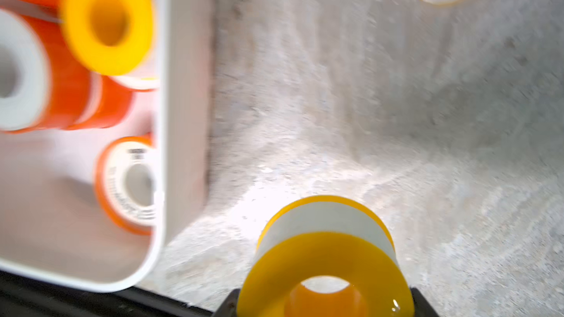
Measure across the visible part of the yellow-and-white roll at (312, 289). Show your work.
Real span ≈ 5.2 cm
Edges: (239, 295), (406, 283)
Span in the image = sqrt((406 - 239)^2 + (295 - 283)^2) = 167 px
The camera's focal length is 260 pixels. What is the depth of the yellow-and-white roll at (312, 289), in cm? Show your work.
Depth = focal length * real span / span in the image = 260 * 5.2 / 167 = 8.1 cm
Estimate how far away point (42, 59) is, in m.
0.16
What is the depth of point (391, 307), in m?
0.08
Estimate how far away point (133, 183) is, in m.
0.20
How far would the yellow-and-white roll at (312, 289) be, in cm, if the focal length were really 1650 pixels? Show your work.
Depth = focal length * real span / span in the image = 1650 * 5.2 / 167 = 51.4 cm
